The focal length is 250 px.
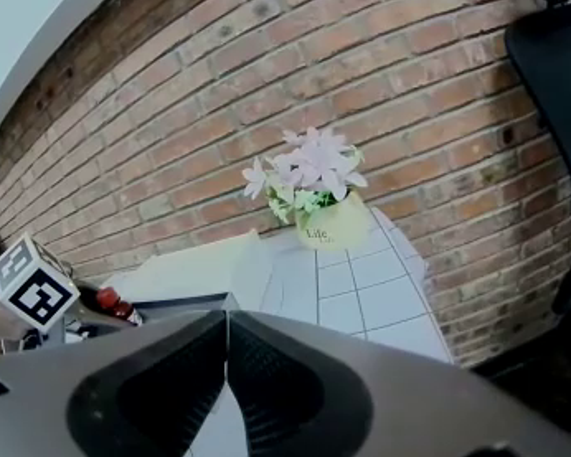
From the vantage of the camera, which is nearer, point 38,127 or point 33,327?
point 33,327

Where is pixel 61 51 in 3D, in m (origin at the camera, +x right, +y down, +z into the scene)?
(-0.608, -0.492, 0.409)

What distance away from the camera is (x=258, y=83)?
44.4cm

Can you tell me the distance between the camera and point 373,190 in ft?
1.700

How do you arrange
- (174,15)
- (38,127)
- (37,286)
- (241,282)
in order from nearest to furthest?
(37,286), (241,282), (174,15), (38,127)

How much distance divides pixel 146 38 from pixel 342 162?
512mm

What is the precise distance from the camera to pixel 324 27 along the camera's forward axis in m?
0.389

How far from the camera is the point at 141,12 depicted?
1.230 ft

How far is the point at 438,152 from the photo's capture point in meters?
0.472

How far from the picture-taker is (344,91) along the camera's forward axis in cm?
44.0

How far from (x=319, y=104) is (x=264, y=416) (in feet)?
1.592

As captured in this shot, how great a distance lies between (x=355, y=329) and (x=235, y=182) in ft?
1.270

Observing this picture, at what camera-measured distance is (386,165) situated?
49.4cm

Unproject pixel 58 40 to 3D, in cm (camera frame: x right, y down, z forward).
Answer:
(-54.6, -46.6, 34.6)

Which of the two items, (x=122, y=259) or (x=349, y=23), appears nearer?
(x=349, y=23)

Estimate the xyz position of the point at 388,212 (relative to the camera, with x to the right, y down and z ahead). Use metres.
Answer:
(0.220, -0.031, 0.534)

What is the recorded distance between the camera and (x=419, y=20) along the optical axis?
0.367 metres

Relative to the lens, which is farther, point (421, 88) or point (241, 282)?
point (421, 88)

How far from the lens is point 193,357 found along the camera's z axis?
0.084 meters

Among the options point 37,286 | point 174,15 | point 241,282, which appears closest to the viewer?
point 37,286

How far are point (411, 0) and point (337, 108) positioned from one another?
0.862ft

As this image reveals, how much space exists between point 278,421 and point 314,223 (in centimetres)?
34.6

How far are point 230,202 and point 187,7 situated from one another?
0.450 m
